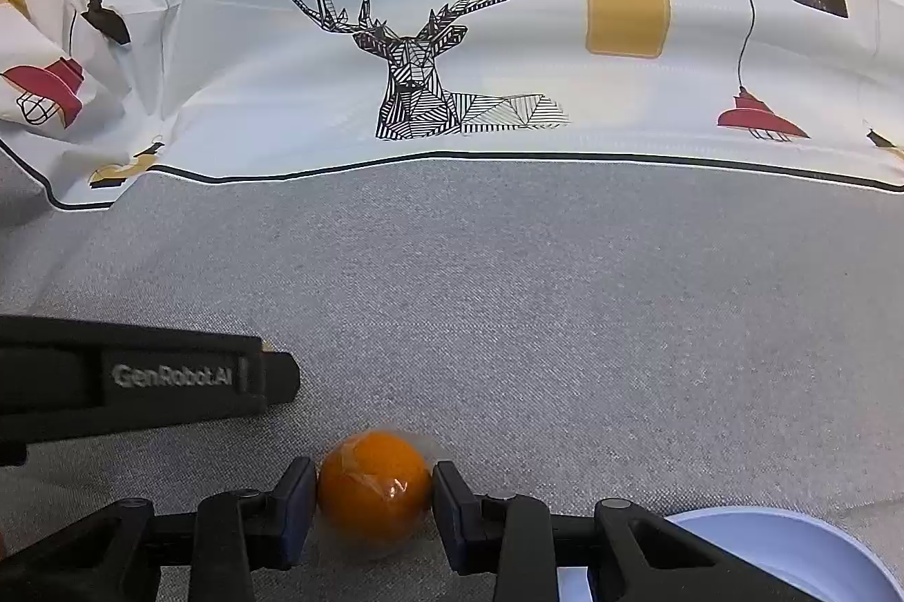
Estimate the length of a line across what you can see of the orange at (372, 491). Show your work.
Physical size ≈ 3.2 cm
Edges: (358, 538), (391, 433)
Apparent size = √((391 − 358)² + (538 − 433)²) = 110 px
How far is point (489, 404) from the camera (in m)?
0.194
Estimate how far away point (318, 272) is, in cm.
24.6
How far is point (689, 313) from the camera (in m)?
0.197
